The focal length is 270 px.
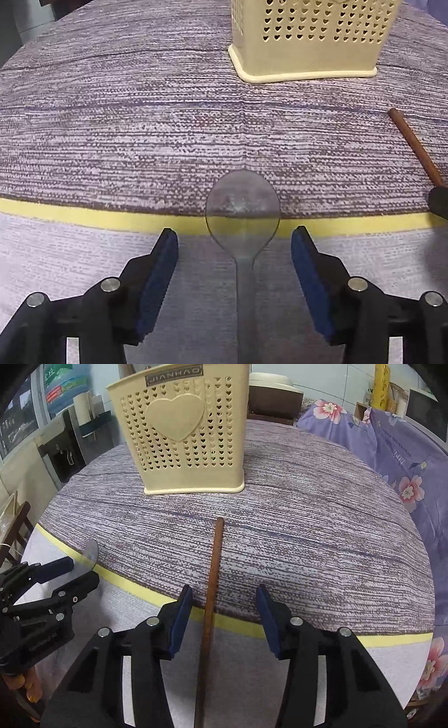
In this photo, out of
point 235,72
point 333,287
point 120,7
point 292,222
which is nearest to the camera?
point 333,287

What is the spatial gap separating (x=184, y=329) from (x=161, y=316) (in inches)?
0.48

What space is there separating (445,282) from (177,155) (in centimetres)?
18.0

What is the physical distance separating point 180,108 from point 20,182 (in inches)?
5.12

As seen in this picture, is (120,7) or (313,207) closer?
(313,207)

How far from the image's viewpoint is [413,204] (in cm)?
13.7

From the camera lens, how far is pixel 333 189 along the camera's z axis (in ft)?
0.478

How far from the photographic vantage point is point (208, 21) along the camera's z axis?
26.2 centimetres

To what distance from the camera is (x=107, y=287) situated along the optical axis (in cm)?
7.6

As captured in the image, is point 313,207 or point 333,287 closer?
point 333,287

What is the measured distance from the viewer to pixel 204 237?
13.3 centimetres

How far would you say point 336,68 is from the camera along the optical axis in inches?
7.81

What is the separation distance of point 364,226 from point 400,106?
12.6 cm

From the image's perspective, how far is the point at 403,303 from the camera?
0.068 meters

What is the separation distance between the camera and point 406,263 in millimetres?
119

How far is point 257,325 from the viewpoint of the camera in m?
0.109

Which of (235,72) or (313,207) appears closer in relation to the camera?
(313,207)

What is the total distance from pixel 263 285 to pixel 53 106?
0.210 metres

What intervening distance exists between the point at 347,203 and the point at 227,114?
3.82 inches

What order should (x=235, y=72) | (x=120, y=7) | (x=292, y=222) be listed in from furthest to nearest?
(x=120, y=7), (x=235, y=72), (x=292, y=222)

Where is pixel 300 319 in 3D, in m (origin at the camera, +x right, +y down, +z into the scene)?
(0.034, 0.064, 0.109)

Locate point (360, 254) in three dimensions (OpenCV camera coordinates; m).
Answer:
(0.070, 0.039, 0.124)

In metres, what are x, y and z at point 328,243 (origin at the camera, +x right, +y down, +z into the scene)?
(0.053, 0.032, 0.129)
